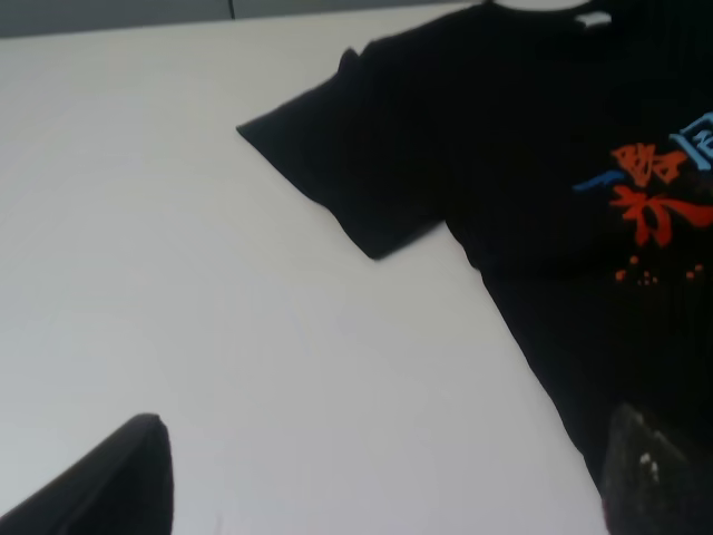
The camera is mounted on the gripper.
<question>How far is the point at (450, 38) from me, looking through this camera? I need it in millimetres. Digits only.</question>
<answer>619</answer>
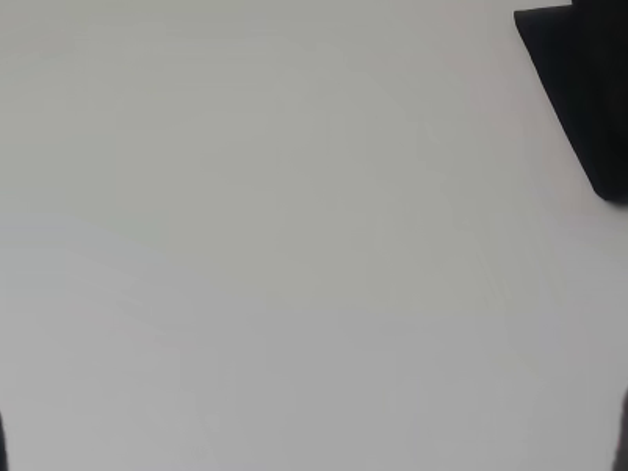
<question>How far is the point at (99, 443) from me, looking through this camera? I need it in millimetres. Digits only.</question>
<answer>397</answer>
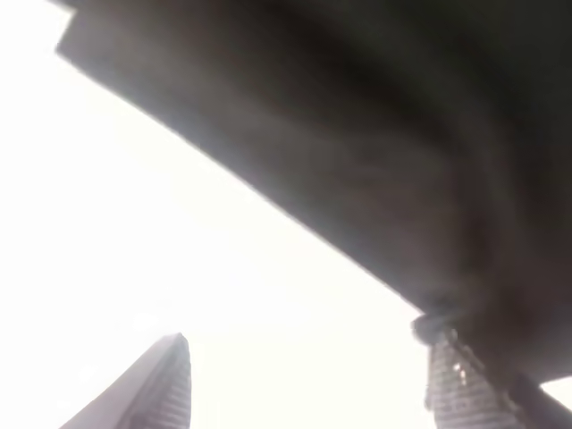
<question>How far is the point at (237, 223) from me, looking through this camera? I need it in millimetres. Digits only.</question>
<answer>158</answer>
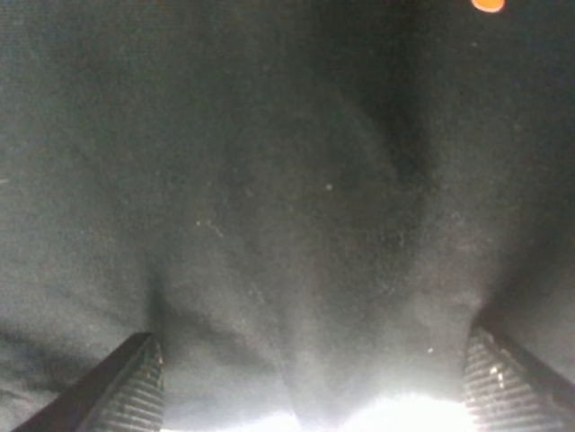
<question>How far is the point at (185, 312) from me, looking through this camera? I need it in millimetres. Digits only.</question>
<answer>123</answer>
